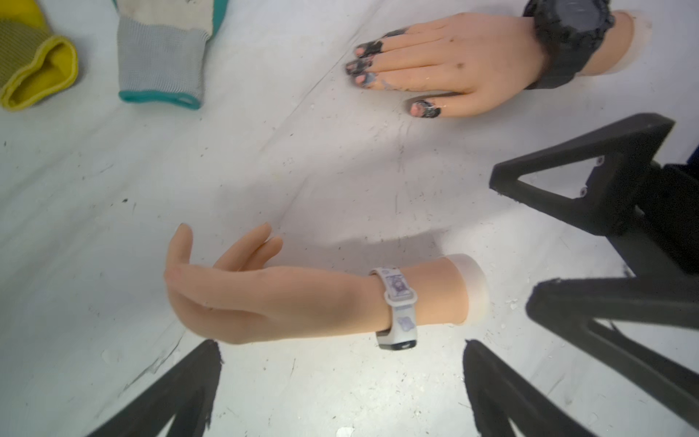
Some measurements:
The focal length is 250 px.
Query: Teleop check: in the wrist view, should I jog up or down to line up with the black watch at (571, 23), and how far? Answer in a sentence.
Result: The up/down move of the end effector in its own frame that lines it up with the black watch at (571, 23) is 12.6 centimeters up.
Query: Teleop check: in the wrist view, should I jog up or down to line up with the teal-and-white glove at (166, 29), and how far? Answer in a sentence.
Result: The up/down move of the end effector in its own frame that lines it up with the teal-and-white glove at (166, 29) is 12.9 centimeters up.
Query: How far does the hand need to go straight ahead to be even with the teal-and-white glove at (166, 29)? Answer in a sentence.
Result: In the gripper's forward direction, the gap from the tips to the teal-and-white glove at (166, 29) measures 21.1 centimeters.
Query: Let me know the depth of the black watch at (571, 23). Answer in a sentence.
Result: Judging by eye, the black watch at (571, 23) is 18.7 centimeters from the camera.
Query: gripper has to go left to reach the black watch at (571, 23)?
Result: no
